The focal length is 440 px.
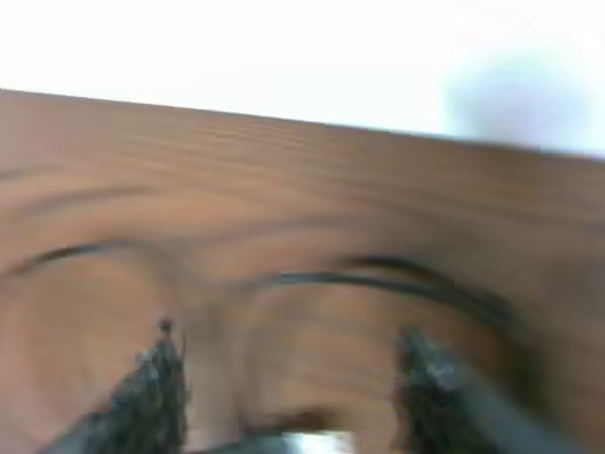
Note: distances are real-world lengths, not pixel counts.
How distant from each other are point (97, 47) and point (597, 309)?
0.306m

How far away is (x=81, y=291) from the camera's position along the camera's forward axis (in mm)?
234

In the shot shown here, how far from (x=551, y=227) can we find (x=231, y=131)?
19.5 centimetres

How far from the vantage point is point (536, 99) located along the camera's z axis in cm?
24.0

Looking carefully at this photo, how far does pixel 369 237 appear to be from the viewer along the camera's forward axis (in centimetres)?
24.8

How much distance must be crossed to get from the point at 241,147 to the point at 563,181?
19.1 centimetres

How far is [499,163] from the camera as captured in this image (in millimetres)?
265

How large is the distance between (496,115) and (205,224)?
6.98 inches

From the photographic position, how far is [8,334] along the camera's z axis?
8.86 inches

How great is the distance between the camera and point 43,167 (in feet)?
0.859

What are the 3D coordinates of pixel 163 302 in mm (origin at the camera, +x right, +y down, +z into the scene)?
(-75, 41, 233)

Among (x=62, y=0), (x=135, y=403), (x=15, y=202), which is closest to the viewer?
(x=135, y=403)

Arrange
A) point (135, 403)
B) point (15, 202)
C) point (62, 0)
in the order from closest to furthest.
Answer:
point (135, 403) < point (62, 0) < point (15, 202)

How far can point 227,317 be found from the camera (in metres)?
0.231

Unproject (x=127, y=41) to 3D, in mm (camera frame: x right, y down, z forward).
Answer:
(-97, -103, 235)

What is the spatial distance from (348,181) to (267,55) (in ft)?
0.276

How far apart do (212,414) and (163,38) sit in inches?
7.80

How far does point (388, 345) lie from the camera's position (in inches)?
8.91

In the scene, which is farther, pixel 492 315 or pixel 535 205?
pixel 535 205

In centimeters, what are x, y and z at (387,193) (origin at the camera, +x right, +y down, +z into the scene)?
(4.9, -2.0, 25.8)

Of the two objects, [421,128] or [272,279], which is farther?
[421,128]

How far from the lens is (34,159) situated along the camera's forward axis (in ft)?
0.866

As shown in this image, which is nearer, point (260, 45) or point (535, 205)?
point (260, 45)
